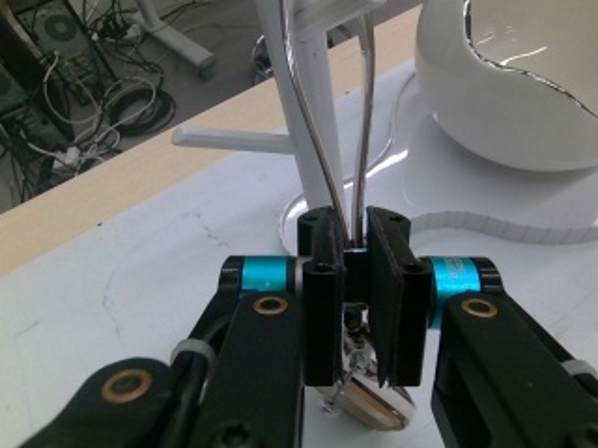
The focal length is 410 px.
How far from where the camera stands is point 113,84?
4.750 ft

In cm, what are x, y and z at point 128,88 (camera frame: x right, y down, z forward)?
(-60.0, -47.7, 143.9)

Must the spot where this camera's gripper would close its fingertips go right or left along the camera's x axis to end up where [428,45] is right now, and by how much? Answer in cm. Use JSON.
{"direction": "right", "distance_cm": 5.0}

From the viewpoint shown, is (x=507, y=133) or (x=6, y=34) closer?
(x=507, y=133)

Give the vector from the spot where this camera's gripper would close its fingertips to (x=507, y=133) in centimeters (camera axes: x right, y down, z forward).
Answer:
(8.3, -4.9, 7.0)

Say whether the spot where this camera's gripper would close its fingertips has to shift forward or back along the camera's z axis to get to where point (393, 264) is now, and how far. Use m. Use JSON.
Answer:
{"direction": "back", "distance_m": 0.031}

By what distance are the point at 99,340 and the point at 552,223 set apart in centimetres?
25.0

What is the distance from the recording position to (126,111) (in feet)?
4.52

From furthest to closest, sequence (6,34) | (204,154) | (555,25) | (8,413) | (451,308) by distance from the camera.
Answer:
(6,34) → (204,154) → (555,25) → (8,413) → (451,308)

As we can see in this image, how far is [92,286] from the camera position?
243mm

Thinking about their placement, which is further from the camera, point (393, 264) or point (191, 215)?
point (191, 215)

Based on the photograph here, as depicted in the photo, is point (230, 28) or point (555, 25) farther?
point (230, 28)

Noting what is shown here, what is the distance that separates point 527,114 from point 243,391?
0.17m

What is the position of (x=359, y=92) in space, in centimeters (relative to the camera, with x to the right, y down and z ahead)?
(4.5, -9.7, 29.6)

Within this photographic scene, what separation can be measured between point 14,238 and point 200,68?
1243mm

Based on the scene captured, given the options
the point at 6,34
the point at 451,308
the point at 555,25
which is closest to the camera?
the point at 451,308

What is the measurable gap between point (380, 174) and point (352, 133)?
44 millimetres

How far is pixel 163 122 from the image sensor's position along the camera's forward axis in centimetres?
132.4

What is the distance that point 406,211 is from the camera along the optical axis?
225mm

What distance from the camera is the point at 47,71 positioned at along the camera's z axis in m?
1.32

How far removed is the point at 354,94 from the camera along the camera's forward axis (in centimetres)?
29.7

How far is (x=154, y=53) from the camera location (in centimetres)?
156.2

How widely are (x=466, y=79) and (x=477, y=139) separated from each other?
0.113 ft

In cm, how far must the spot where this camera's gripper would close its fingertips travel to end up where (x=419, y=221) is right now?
12.6

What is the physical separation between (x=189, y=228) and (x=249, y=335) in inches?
8.05

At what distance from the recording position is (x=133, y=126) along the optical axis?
1331mm

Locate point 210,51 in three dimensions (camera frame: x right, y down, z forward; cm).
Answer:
(-32.9, -64.5, 151.9)
